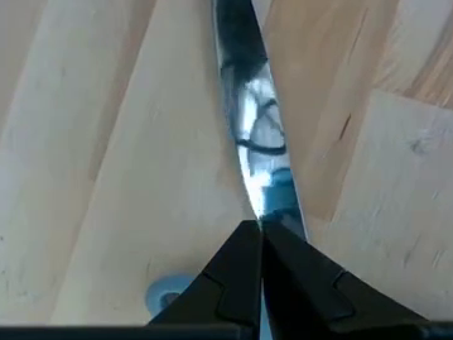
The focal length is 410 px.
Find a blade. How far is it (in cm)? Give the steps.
Position in the image: (247, 84)
Edges: (223, 99), (274, 88)
Size in the image = √((274 − 223)² + (99 − 88)²) = 52 px
Actual size ≈ 1.8 cm
Depth = focal length × actual size / size in the image = 410 × 1.8 / 52 = 14.2 cm
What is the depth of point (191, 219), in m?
0.148
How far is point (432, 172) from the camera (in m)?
0.135
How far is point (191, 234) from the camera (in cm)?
14.8
